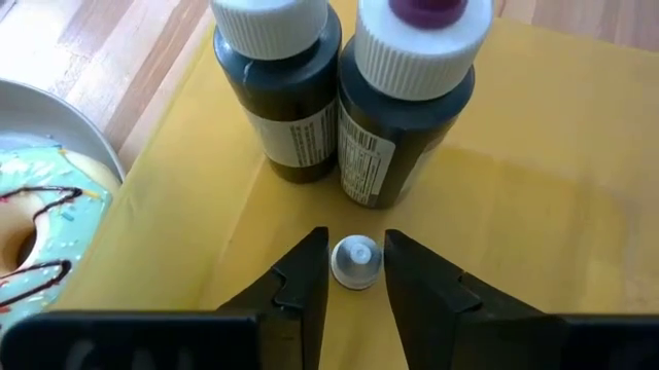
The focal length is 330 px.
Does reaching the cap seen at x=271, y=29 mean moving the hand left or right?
Left
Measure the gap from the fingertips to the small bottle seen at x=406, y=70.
About 0.061 metres
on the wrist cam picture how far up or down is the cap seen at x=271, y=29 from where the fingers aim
0.063 metres up
